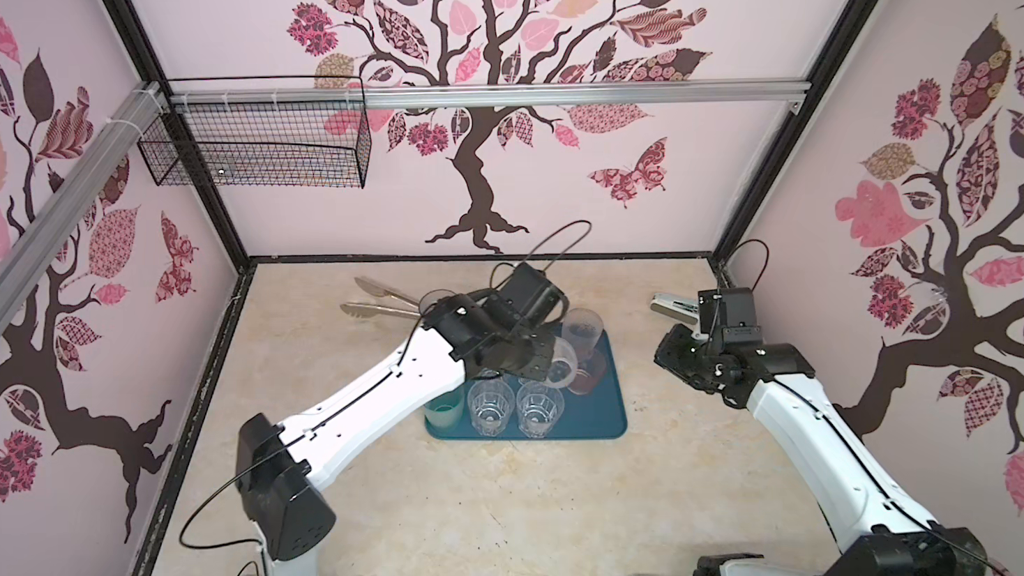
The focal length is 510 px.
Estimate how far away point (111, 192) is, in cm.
82.2
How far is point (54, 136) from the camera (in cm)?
70.0
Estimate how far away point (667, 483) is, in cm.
89.6
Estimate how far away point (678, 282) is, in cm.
119.3
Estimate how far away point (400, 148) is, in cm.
105.6
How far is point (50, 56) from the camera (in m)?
0.67
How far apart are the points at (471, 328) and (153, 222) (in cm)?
66.6
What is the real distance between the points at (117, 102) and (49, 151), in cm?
19.0
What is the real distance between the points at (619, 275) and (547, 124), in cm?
40.8
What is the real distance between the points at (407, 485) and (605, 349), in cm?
48.4
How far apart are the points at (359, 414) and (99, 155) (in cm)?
61.8
